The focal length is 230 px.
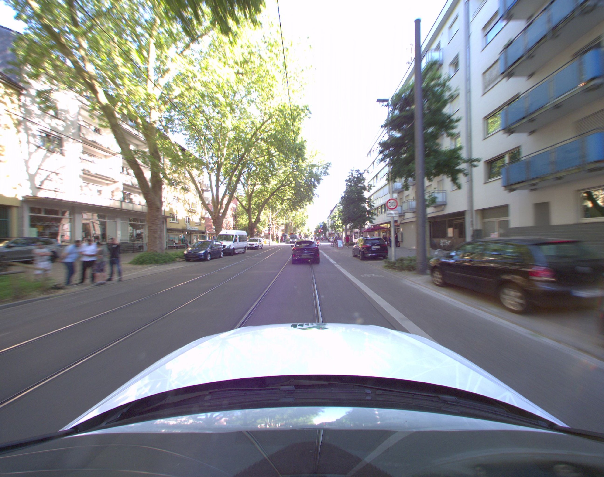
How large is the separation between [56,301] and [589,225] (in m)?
18.2

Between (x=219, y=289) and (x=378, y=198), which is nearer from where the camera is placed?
(x=219, y=289)

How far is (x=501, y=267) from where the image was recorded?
4.74 meters

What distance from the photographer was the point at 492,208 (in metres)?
14.0

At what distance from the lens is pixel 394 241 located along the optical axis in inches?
1053

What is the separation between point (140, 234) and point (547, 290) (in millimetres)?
35641

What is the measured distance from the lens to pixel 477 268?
5.36m

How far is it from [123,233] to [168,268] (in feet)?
58.4

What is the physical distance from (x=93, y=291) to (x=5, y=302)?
1.77 meters

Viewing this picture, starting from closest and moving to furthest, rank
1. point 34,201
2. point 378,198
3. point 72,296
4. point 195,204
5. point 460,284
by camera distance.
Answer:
point 460,284, point 72,296, point 34,201, point 378,198, point 195,204

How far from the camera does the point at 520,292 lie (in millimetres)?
4285

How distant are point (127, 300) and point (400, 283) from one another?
803cm

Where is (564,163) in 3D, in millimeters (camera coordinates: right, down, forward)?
(9650, -2716, 8452)

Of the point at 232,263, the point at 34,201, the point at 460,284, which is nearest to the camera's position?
the point at 460,284

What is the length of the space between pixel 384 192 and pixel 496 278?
99.6ft

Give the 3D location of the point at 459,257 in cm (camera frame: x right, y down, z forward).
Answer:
(405, 54, 598)

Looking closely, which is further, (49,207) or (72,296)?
(49,207)

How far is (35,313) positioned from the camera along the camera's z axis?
5187 millimetres

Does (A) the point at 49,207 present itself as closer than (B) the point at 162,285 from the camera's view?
No

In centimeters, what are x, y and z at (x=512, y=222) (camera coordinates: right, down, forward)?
(1115, -78, 1222)

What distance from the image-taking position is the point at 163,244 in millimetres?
15699

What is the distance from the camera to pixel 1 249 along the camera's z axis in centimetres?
1315

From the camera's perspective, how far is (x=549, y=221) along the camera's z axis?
33.9 feet
